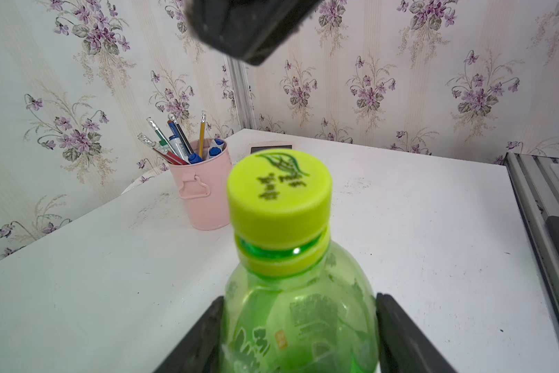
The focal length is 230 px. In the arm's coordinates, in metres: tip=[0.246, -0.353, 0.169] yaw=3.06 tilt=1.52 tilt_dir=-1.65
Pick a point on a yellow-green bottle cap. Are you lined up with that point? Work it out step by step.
Yellow-green bottle cap: at (279, 192)
Spot straight below the gripper: (305, 306)
Offset right in the picture ≈ -0.004 m
Offset up in the picture ≈ -0.003 m
Picture right, in the arm's axes = (cos(yaw), sin(yaw)) = (cos(3.06), sin(3.06)) = (-0.997, 0.082)
Picture up, in the arm's axes = (-sin(yaw), cos(yaw)) = (-0.082, -0.997)
Move = offset right × picture right + offset up × picture up = -0.004 × (-0.997, 0.082) + (-0.003) × (-0.082, -0.997) = (0.004, 0.003) m
Target = tip + move = (0.246, -0.353) + (0.004, 0.003) = (0.250, -0.350) m
Length of the move = √(0.004² + 0.003²) = 0.005 m
Lined up (within 0.02 m)? 0.005 < 0.02, so yes
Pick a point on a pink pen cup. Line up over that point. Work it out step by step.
Pink pen cup: at (202, 185)
Spot straight below the gripper: (305, 306)
Offset right in the picture ≈ -0.157 m
Offset up in the picture ≈ 0.234 m
Picture right, in the arm's axes = (cos(yaw), sin(yaw)) = (cos(3.06), sin(3.06)) = (-0.997, 0.082)
Picture up, in the arm's axes = (-sin(yaw), cos(yaw)) = (-0.082, -0.997)
Move = offset right × picture right + offset up × picture up = -0.157 × (-0.997, 0.082) + 0.234 × (-0.082, -0.997) = (0.137, -0.246) m
Target = tip + move = (0.246, -0.353) + (0.137, -0.246) = (0.383, -0.599) m
Length of the move = √(0.137² + (-0.246)²) = 0.282 m
Already lined up (within 0.02 m)? 0.282 ≥ 0.02, so no
